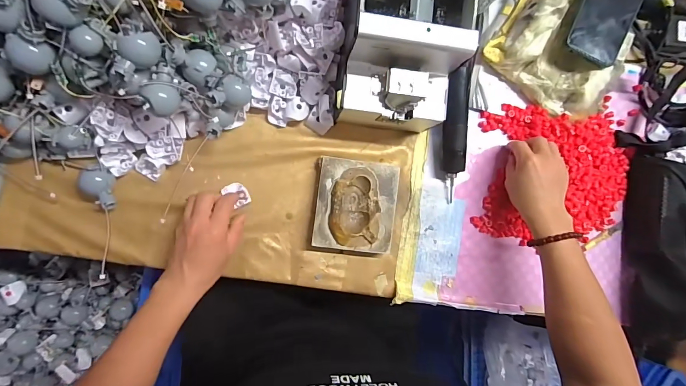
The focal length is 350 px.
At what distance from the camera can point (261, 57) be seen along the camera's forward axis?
43.8 centimetres

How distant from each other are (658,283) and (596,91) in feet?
0.966

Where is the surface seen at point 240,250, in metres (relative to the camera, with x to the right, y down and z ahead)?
(-0.133, 0.075, 0.449)

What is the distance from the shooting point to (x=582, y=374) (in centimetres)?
38.1

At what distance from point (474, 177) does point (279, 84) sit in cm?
30.5

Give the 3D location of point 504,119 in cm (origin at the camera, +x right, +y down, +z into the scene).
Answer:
(23.6, -10.8, 50.6)

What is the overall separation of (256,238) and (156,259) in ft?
0.413

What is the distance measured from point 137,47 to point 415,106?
0.289 metres

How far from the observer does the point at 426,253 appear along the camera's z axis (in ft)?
1.620

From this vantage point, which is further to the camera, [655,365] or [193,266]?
[655,365]

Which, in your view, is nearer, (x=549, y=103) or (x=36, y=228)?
(x=36, y=228)

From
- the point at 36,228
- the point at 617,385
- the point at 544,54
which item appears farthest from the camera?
the point at 544,54

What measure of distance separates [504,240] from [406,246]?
0.505 feet

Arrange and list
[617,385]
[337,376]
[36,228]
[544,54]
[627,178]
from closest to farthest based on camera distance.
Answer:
[337,376] < [617,385] < [36,228] < [544,54] < [627,178]

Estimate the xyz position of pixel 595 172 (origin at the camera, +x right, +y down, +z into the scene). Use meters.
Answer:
(0.370, -0.029, 0.507)

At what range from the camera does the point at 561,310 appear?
409mm

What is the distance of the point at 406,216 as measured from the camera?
486 mm

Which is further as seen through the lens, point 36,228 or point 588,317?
point 36,228

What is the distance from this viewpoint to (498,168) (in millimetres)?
505

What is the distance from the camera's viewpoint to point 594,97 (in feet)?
1.642

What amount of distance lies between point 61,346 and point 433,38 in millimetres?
722

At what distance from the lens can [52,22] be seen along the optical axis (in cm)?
30.2

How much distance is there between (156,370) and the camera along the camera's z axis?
0.360m
